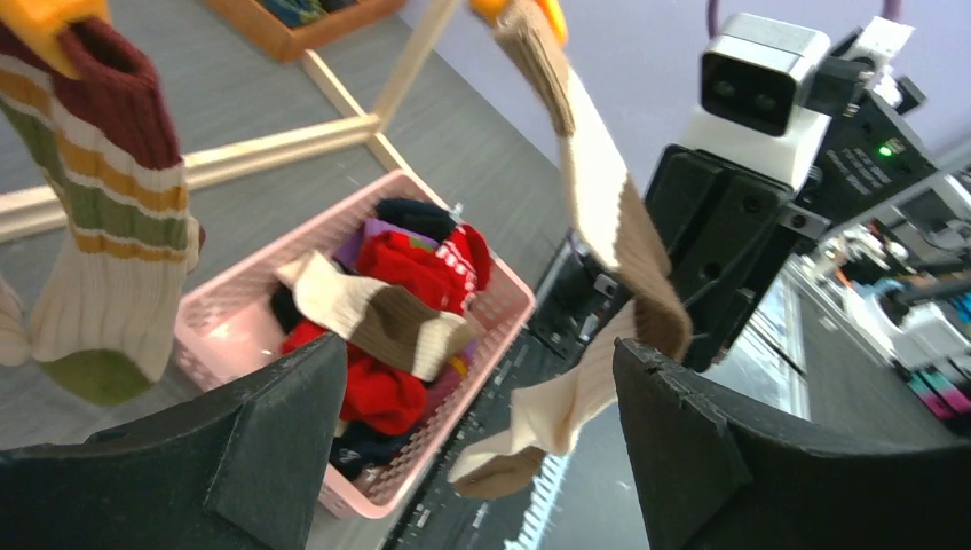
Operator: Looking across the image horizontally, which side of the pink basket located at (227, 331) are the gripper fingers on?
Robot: Right
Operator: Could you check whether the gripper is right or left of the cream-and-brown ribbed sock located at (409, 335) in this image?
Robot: Right
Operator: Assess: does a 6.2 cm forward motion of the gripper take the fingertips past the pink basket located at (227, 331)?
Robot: No
